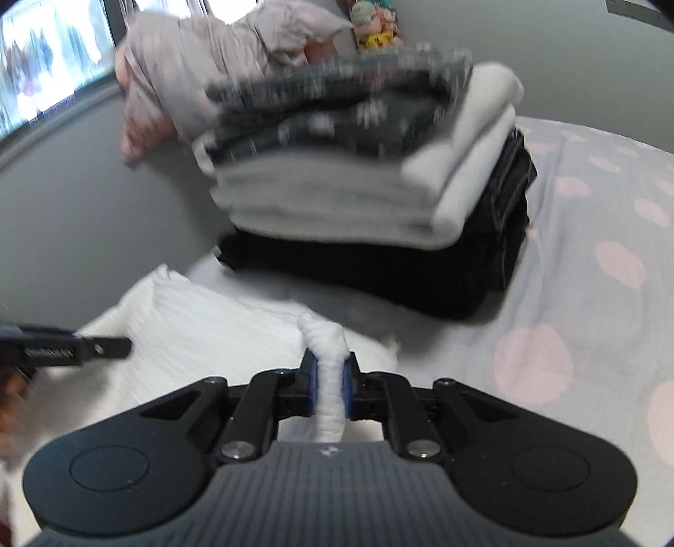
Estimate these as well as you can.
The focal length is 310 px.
<question>the camera and pixel (364, 19) less than 110 in apart? Write 1 for yes and 0 for no.</question>
<answer>1</answer>
<question>Give me the depth of pixel (509, 318). In inches, please. Leave out the unit.</question>
<answer>9.2</answer>
<question>how much farther is pixel (184, 160) compared to pixel (469, 184)
In inches, please. Leave out the unit.</question>
<answer>33.4</answer>
<question>Pixel (364, 19) is how far from pixel (184, 160)? In inches, please. Leave out the unit.</question>
<answer>47.3</answer>
<question>Camera distance of pixel (111, 399)? In inches, please. Leave out the unit.</question>
<answer>7.0</answer>
